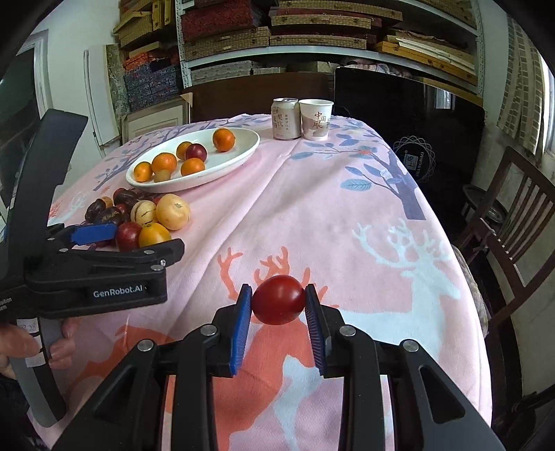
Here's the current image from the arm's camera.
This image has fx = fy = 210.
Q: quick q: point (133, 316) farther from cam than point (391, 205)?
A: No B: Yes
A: A
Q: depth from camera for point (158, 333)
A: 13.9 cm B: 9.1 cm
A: A
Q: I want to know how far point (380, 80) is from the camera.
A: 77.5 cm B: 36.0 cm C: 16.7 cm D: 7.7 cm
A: A
